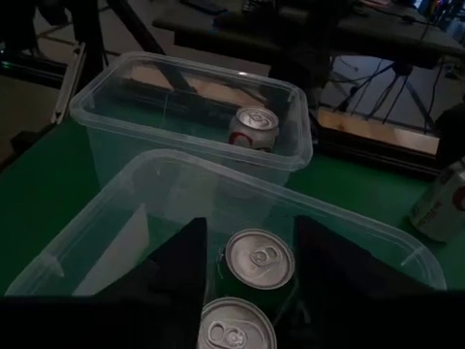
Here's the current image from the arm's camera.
<question>Would a robot that believes the green can at x=256, y=258 is further left than the pale can at x=460, y=194 in this view be mistaken? Answer in JSON.</question>
<answer>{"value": "no"}</answer>
<question>If the robot turns its camera a little to the right, does the pale can at x=460, y=194 move toward the middle of the view? Answer in JSON.</question>
<answer>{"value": "yes"}</answer>
